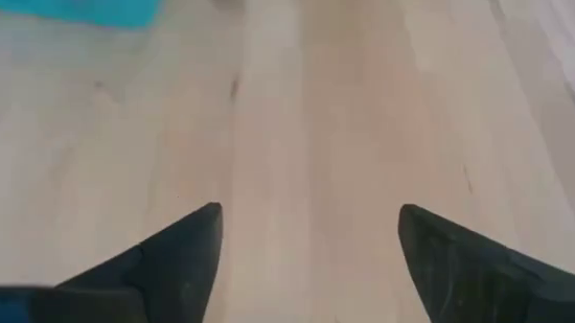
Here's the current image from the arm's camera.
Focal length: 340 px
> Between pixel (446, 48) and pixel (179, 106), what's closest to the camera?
pixel (179, 106)
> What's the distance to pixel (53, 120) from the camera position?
about 19.9 cm
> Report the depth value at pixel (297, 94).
about 24.3 cm
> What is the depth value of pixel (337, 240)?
about 19.8 cm
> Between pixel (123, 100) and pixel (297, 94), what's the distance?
about 11.6 cm
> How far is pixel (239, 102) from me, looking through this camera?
about 23.0 cm
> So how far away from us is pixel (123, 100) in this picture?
about 21.4 cm
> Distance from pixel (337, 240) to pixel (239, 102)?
about 11.0 cm
